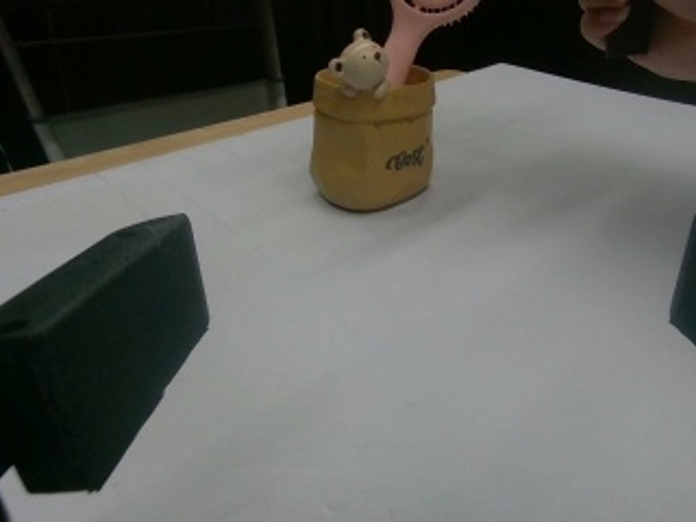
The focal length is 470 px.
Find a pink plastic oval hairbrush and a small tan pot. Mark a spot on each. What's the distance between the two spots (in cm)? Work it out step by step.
Pink plastic oval hairbrush: pixel (416, 20), depth ~ 26.9 cm
Small tan pot: pixel (373, 159), depth ~ 28.7 cm
Gap in the image plane ~ 8.1 cm
Depth gap = 28.7 - 26.9 = 1.8 cm
Distance = sqrt(gap in the image plane**2 + depth gap**2) = sqrt(8.1**2 + 1.8**2) = 8.3 cm
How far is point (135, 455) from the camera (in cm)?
16.3
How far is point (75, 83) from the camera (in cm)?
141.1
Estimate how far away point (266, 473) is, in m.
0.159
